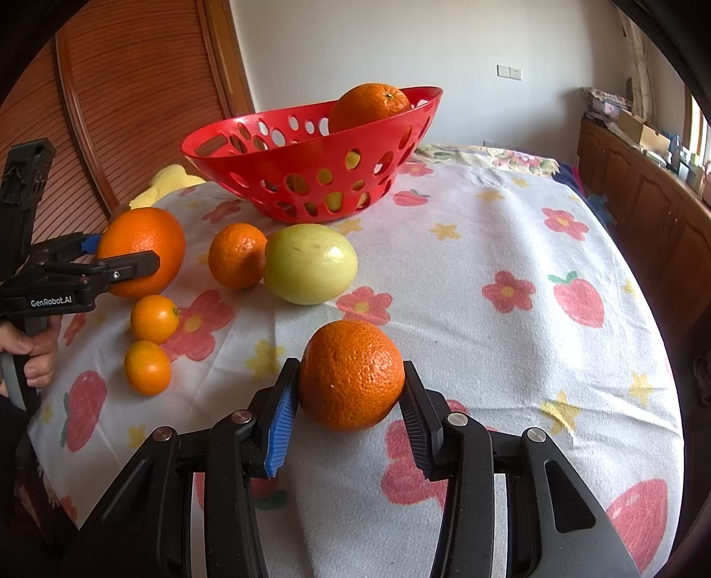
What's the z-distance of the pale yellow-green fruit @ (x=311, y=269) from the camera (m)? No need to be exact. 0.14 m
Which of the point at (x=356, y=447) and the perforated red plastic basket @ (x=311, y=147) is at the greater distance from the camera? The perforated red plastic basket @ (x=311, y=147)
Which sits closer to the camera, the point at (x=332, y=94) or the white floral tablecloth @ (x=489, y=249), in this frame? The white floral tablecloth @ (x=489, y=249)
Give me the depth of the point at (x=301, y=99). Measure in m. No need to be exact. 1.68 m
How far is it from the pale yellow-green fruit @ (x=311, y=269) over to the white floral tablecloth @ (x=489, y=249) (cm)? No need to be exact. 13 cm
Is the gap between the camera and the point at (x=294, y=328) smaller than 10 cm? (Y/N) N
